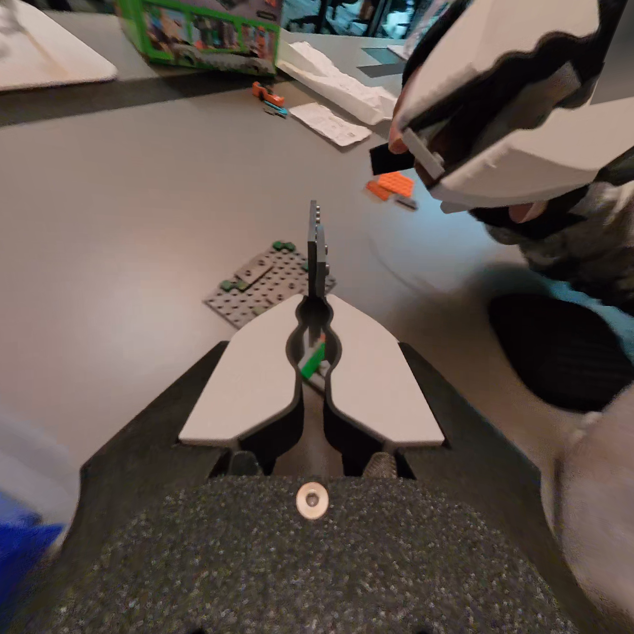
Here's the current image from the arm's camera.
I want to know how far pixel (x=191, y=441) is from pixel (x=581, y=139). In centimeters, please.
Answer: About 14.3cm
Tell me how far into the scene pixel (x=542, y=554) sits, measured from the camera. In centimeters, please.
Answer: About 4.6cm
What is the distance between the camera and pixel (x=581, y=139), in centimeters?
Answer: About 8.4cm
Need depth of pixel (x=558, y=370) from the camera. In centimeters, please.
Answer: About 25.2cm
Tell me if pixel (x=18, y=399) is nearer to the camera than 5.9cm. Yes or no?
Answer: No
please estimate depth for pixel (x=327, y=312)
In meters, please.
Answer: About 0.121m
